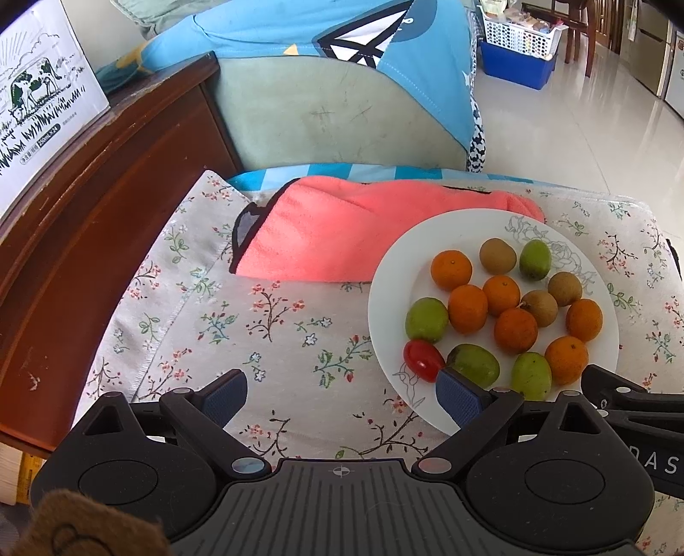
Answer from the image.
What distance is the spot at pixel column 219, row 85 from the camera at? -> Around 330 millimetres
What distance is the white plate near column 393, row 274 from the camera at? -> Around 246 millimetres
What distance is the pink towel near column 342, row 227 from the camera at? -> Around 271 millimetres
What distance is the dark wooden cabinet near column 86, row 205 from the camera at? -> Around 211 millimetres
